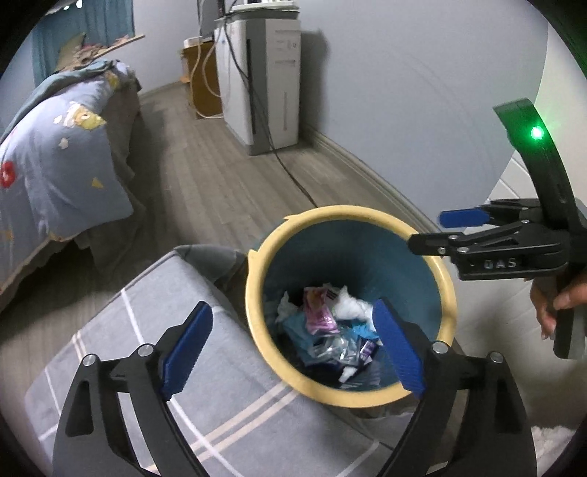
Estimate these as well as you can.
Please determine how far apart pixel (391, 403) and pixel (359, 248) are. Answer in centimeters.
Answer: 34.5 cm.
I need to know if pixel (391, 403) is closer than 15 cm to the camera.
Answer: No.
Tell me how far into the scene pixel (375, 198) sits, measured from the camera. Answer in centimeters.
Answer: 73.1 cm.
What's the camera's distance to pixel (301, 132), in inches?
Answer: 37.5 in.
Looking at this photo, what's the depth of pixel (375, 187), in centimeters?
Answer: 71.2 cm.
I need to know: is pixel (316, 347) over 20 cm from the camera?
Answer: Yes.
